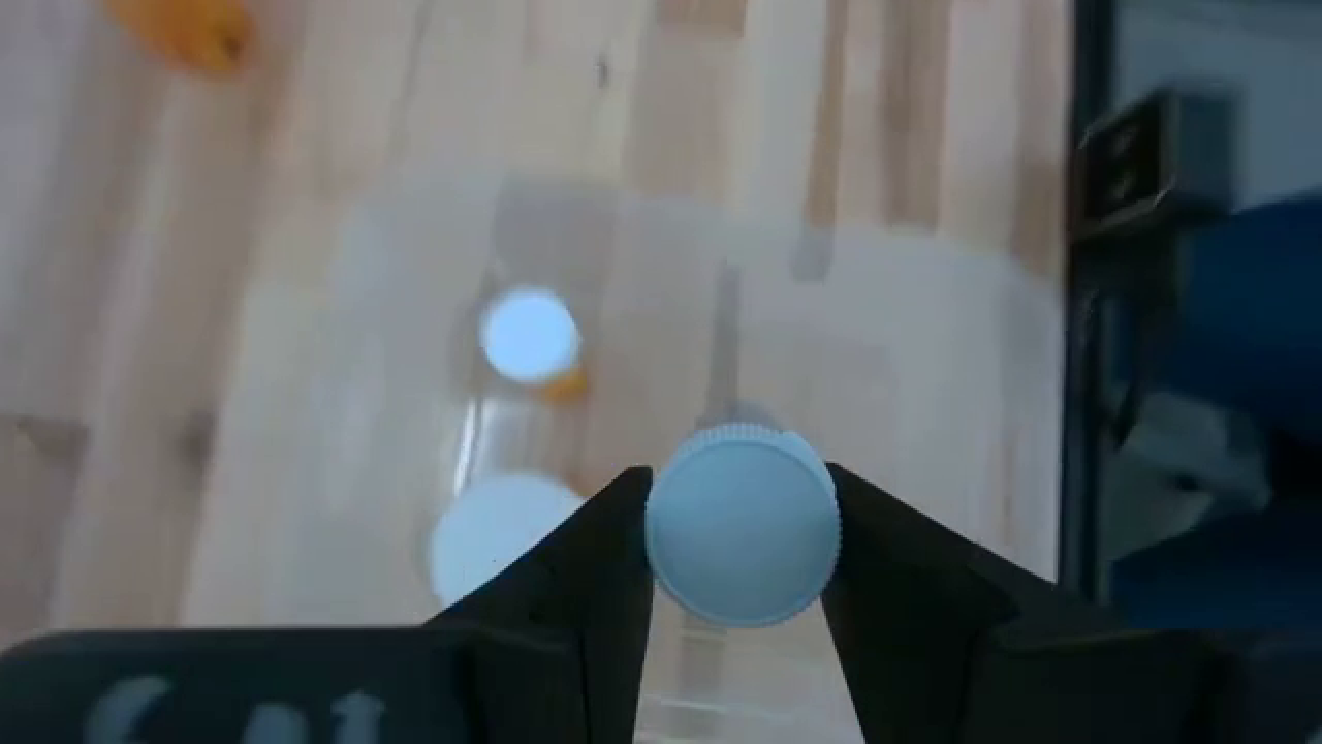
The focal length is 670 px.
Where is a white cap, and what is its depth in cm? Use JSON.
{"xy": [529, 331], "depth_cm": 18.8}
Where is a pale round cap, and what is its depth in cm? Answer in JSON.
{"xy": [740, 499], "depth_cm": 8.5}
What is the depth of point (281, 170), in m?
0.258
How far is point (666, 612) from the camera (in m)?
0.246
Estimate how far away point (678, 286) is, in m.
0.262
